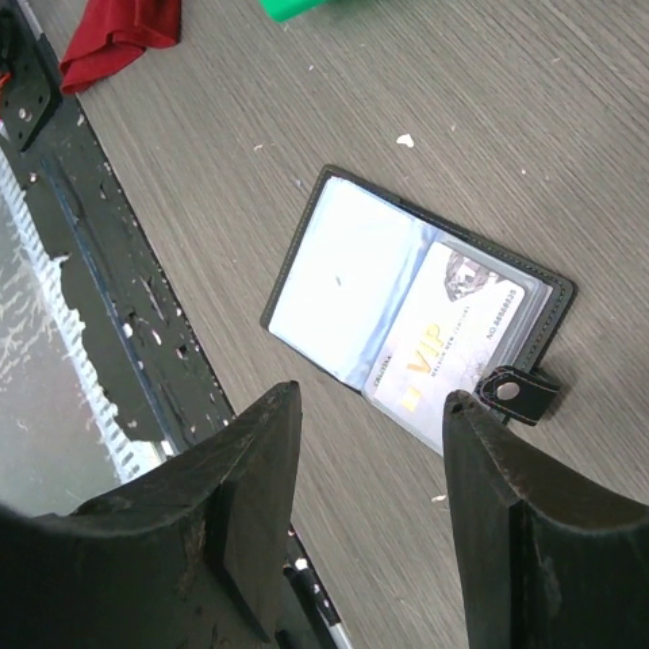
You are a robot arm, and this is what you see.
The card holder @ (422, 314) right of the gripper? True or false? True
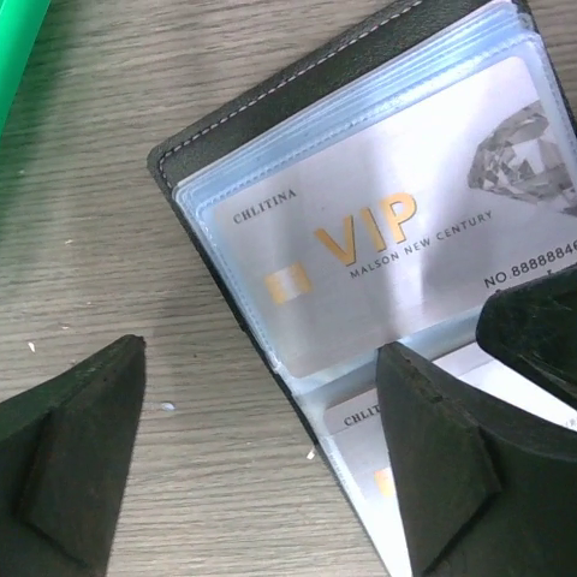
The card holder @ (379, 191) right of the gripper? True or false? True
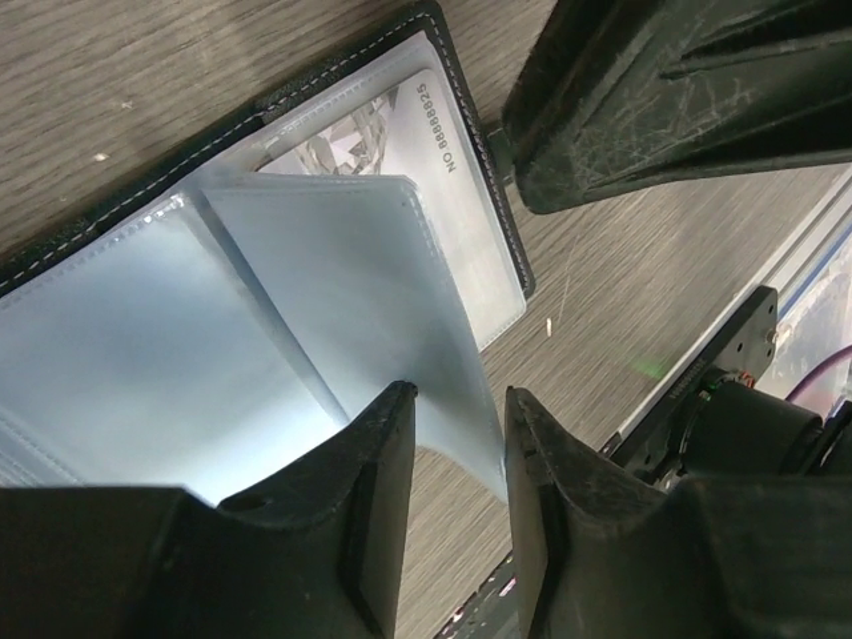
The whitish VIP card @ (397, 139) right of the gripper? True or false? False
